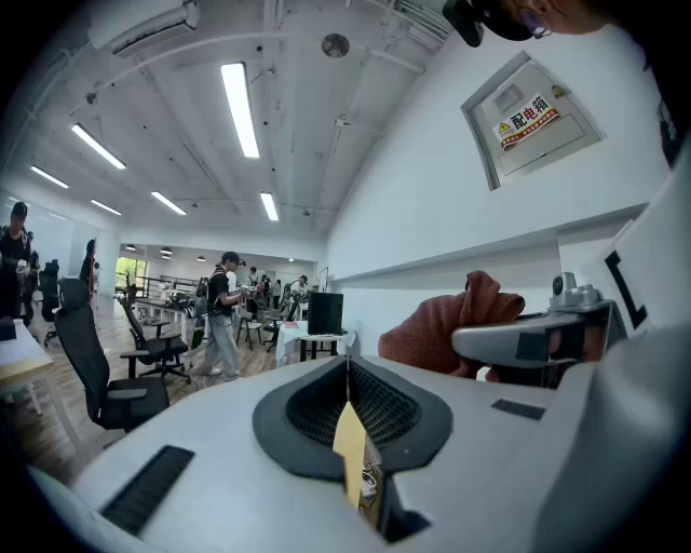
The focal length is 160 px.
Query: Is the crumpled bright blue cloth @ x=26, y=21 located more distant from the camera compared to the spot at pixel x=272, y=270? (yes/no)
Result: No crumpled bright blue cloth in this image.
